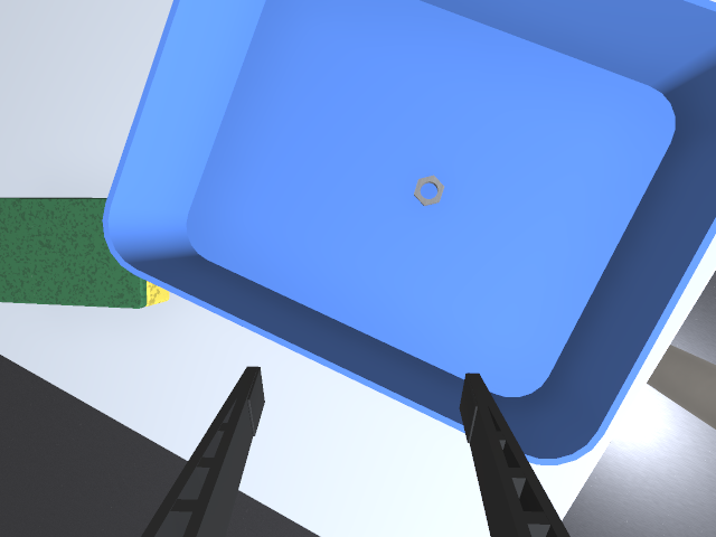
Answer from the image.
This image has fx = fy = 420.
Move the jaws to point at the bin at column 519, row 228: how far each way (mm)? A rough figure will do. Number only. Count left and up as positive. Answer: -92, +11
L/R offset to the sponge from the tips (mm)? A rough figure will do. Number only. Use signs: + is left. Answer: +192
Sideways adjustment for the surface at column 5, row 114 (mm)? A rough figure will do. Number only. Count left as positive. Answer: +259
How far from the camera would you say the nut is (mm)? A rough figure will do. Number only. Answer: 247
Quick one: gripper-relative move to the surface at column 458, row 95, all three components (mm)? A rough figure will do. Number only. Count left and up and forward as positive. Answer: -54, +81, +157
